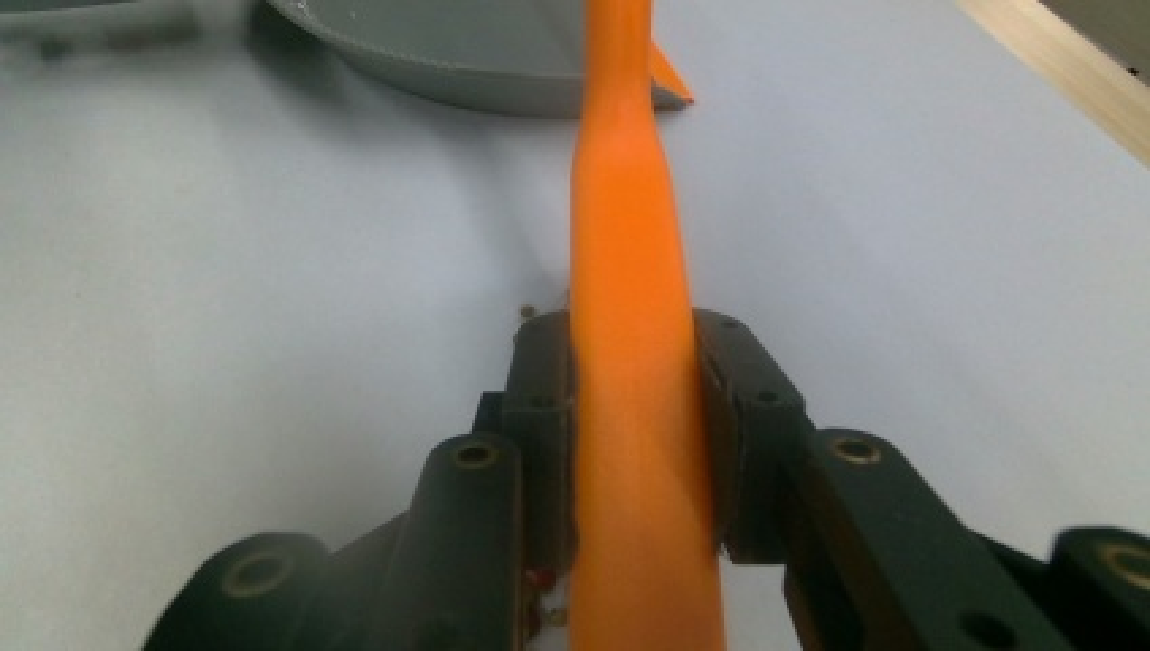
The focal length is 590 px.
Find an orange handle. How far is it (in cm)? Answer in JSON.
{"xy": [644, 573], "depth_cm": 7.1}
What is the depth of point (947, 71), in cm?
27.4
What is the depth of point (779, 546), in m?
0.075
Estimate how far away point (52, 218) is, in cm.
17.9
